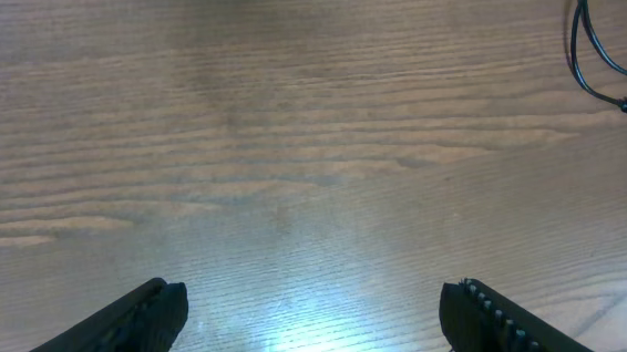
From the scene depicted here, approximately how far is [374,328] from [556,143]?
0.269 m

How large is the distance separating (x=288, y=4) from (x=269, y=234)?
208mm

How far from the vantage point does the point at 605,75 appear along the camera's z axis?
386mm

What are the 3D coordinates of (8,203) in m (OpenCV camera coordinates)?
(-0.243, 0.022, 0.285)

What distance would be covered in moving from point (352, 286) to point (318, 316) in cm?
4.1

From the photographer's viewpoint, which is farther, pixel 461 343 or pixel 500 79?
pixel 500 79

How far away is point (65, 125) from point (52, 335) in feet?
0.562

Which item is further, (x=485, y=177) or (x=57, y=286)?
(x=485, y=177)

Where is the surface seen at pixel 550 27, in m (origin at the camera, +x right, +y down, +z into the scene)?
(0.249, -0.157, 0.373)

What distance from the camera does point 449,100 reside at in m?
0.353

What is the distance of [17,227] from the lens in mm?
286

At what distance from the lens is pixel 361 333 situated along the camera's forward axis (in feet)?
1.107

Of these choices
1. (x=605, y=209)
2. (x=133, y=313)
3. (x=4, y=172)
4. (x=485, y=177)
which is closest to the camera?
(x=133, y=313)

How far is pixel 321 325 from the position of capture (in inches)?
13.02

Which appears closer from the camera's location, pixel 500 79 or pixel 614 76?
pixel 500 79

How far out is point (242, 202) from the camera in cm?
31.8

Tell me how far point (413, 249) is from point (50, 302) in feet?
1.038

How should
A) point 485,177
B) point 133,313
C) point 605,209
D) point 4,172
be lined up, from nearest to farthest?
1. point 133,313
2. point 4,172
3. point 485,177
4. point 605,209

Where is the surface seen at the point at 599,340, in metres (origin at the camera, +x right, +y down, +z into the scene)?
(0.309, 0.178, 0.385)

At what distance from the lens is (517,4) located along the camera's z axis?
367mm

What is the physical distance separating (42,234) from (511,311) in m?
0.338

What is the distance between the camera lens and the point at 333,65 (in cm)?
33.2

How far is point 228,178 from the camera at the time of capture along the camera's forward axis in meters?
0.315
